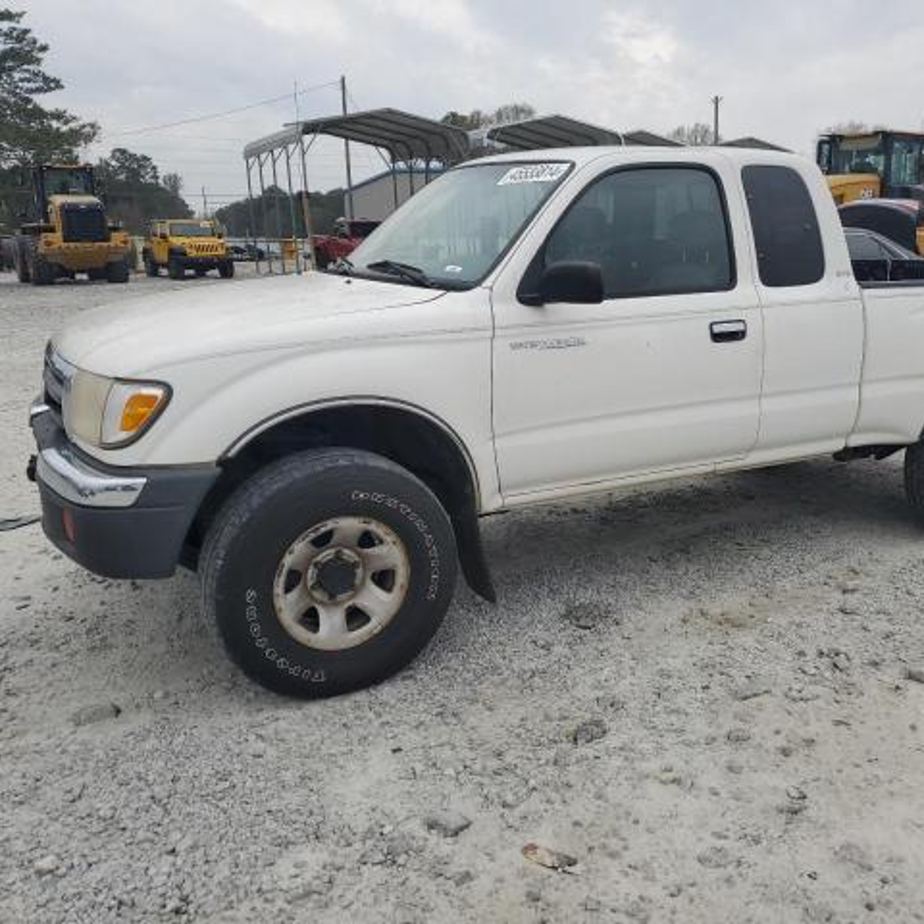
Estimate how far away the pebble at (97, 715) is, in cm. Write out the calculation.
Edge pixels: (72, 719), (122, 709)
Actual size ≈ 17.6 cm
Apparent size = sqrt((122 - 72)^2 + (719 - 709)^2) = 51 px
Focal length ≈ 960 px
Distance = focal length * actual size / apparent size = 960 * 17.6 / 51 = 331.3 cm
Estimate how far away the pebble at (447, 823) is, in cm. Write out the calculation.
Edge pixels: (424, 823), (472, 823)
Actual size ≈ 13.5 cm
Apparent size = 472 - 424 = 48 px
Distance = focal length * actual size / apparent size = 960 * 13.5 / 48 = 270.0 cm
